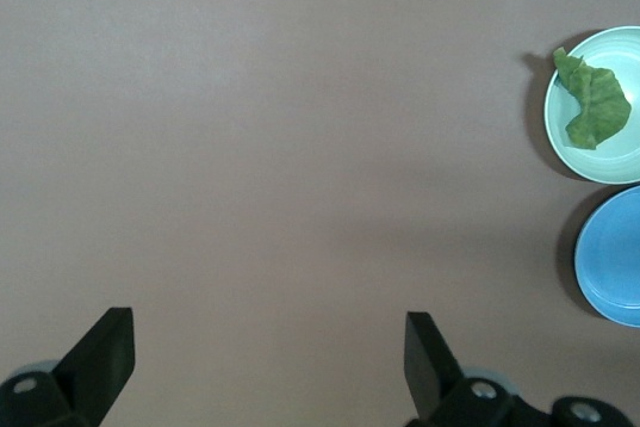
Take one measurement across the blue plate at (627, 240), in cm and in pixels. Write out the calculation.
Actual size ≈ 18.3 cm
Edges: (625, 191), (625, 325)
Apparent size = 325 - 191 = 134 px
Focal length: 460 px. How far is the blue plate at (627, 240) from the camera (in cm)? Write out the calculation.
Distance from the camera = focal length · actual size / apparent size = 460 · 18.3 / 134 = 62.8 cm
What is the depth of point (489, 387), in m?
0.10
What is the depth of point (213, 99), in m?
0.61
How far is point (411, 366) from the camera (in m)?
0.14
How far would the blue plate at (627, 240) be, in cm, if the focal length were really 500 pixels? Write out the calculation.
Distance from the camera = focal length · actual size / apparent size = 500 · 18.3 / 134 = 68.3 cm
